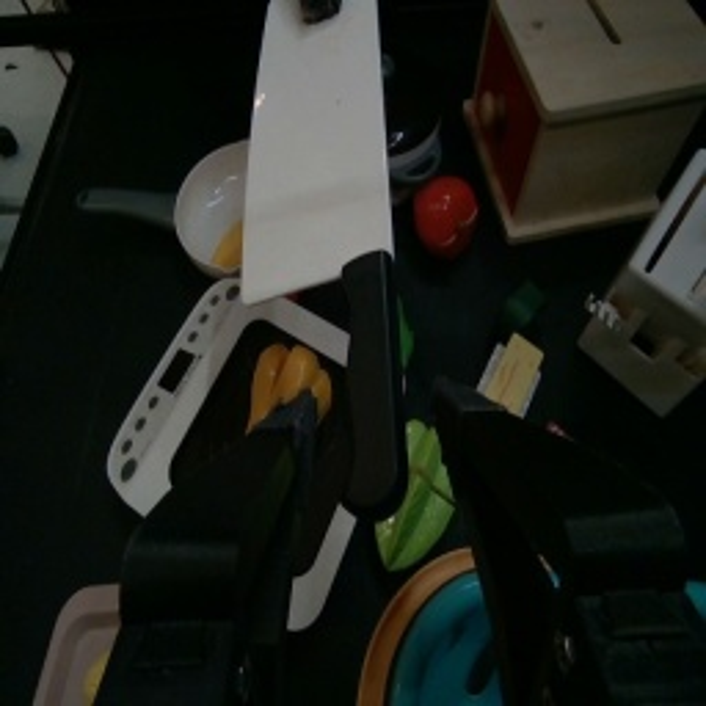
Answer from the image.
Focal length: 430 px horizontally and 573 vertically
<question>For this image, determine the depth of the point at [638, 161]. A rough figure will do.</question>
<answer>About 39cm.</answer>
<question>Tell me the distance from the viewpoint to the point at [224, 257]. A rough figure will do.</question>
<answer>It's 40cm away.</answer>
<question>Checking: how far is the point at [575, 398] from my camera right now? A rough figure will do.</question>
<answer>36cm, roughly.</answer>
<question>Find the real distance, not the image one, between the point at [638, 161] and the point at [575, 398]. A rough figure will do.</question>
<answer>Around 18cm.</answer>
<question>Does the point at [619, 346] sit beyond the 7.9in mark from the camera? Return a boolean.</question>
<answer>True</answer>
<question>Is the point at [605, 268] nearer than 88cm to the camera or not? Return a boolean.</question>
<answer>True</answer>
